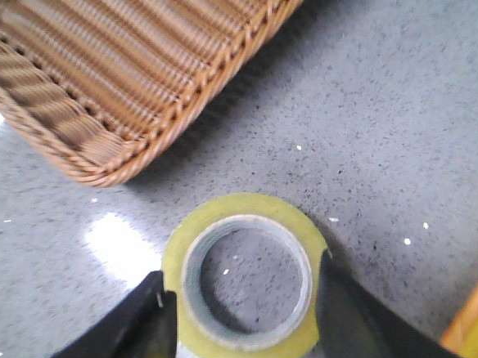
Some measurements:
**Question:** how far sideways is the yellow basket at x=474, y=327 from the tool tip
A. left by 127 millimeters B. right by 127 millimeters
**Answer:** B

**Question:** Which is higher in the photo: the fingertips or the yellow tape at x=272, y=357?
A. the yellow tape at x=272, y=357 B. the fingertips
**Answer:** B

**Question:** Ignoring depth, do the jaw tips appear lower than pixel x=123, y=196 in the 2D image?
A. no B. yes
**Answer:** B

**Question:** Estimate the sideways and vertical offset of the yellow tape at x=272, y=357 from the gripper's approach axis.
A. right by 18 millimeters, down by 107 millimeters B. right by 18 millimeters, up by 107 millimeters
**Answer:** A

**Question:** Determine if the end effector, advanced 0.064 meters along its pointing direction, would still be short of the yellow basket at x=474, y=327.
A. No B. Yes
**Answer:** B

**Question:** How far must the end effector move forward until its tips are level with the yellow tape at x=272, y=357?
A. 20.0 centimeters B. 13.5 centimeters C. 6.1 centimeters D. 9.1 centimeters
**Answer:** D

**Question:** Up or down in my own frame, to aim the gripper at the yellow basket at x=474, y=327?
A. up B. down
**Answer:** B

